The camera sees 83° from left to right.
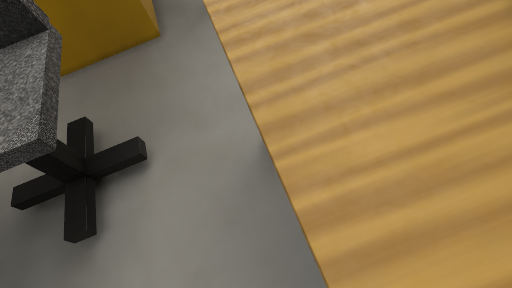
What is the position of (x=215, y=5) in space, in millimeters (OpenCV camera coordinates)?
(-81, -278, 586)

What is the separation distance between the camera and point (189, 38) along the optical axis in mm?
1455

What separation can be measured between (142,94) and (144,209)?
0.555 metres

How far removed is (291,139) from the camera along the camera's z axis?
0.395 metres

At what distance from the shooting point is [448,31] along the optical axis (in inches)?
17.07

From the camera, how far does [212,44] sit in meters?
1.396

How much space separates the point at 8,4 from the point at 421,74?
96.5 cm

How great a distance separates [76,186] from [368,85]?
102.0 centimetres

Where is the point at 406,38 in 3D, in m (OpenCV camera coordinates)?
(0.228, -0.160, 0.443)

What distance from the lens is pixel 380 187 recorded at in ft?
1.112

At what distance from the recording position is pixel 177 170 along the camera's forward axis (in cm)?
107.8

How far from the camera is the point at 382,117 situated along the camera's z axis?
1.260 ft

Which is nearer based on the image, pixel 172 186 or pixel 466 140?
pixel 466 140

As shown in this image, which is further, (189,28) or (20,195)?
(189,28)

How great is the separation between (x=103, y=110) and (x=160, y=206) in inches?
23.42

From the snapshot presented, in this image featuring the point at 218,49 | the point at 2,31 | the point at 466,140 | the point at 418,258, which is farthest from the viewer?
the point at 218,49

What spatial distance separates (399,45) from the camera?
439 mm

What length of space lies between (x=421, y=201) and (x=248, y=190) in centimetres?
69.6

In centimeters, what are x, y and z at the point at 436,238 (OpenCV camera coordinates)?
(18.6, 9.7, 30.1)

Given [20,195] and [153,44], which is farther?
[153,44]

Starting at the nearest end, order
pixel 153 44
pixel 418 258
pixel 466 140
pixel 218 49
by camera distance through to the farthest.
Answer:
1. pixel 418 258
2. pixel 466 140
3. pixel 218 49
4. pixel 153 44

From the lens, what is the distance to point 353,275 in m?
0.300

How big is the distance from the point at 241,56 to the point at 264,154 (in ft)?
1.885
